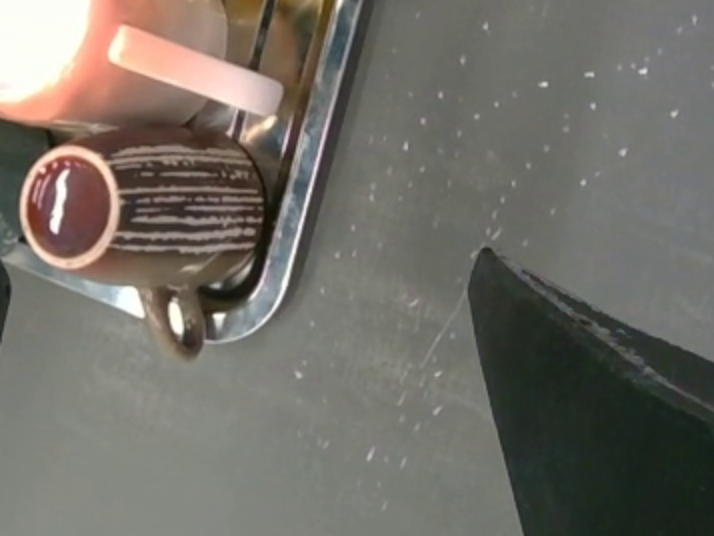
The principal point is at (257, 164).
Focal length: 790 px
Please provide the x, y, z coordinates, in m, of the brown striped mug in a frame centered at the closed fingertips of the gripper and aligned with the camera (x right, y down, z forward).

[-0.032, -0.005, 0.115]

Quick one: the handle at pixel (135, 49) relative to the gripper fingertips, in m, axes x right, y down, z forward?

[-0.038, -0.060, 0.120]

